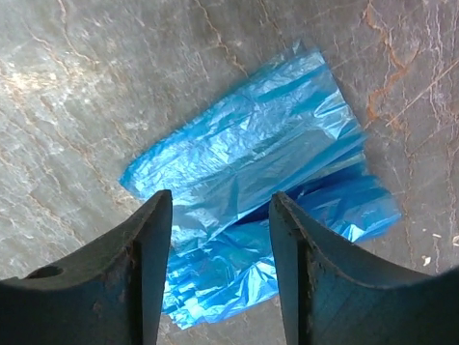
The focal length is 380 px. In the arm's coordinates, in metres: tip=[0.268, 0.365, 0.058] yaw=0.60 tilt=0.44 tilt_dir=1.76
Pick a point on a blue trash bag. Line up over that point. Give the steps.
Blue trash bag: pixel (285, 132)
Where the gripper would land: (203, 150)
Gap right in the image ≈ 0.040 m
Gap up in the image ≈ 0.008 m
Image right, in the arm's axes = (cos(yaw), sin(yaw)) = (cos(0.60), sin(0.60)) = (0.825, 0.565)
Image up, in the arm's axes = (-sin(yaw), cos(yaw)) = (-0.565, 0.825)
Move = gap right × image right + gap up × image up = 0.040 × (0.825, 0.565) + 0.008 × (-0.565, 0.825) = (0.028, 0.029) m
Target = tip + move = (0.268, 0.365) + (0.028, 0.029) = (0.296, 0.394) m
Distance to move = √(0.028² + 0.029²) = 0.040 m
Lined up already (within 0.02 m)? 0.040 ≥ 0.02, so no
